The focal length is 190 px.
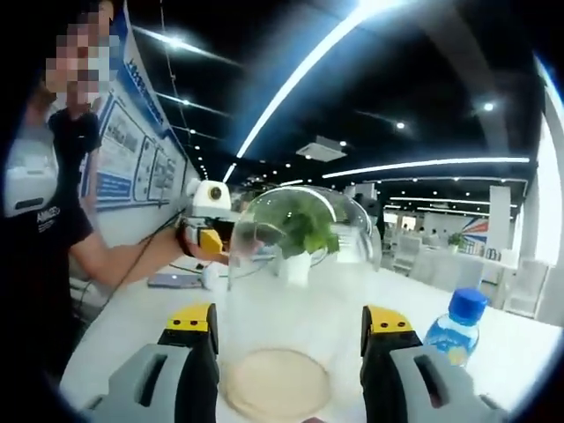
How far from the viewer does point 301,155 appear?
463.5 centimetres

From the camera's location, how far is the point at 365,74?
179.4 centimetres

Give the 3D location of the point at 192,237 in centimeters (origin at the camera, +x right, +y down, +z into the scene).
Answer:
(-12.3, 2.6, 21.3)

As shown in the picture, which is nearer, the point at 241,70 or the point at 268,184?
the point at 241,70

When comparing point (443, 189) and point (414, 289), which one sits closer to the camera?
point (414, 289)

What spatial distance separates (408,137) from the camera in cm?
280.5

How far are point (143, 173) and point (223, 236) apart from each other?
11.043ft

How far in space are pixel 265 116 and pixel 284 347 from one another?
3340 millimetres

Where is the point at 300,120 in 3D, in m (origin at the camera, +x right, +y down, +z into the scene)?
(0.195, -1.866, 3.254)

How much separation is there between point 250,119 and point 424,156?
147.49 inches

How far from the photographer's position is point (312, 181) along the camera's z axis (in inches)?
214.66

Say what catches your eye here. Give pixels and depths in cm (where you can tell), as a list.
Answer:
- phone (176, 281): 44.2 cm
- table (132, 326)
- dome (300, 282)
- bottle (458, 326)
- potted plant (304, 234)

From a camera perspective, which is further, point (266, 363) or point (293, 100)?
point (293, 100)

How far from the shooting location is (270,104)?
247.3 centimetres

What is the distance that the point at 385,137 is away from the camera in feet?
10.11

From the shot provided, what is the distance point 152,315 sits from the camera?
270 millimetres

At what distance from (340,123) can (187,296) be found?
11.581 ft

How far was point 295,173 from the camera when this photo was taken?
18.000ft
